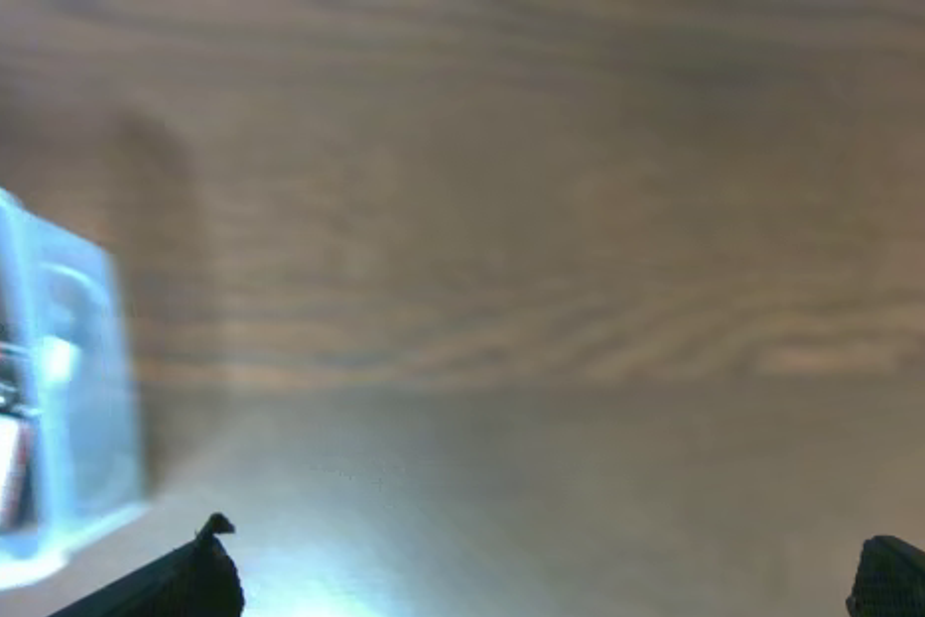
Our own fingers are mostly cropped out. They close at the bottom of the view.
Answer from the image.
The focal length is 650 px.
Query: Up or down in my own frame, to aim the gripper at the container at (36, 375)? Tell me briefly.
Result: Move the gripper down.
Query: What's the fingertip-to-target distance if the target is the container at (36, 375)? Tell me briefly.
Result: roughly 29.7 cm
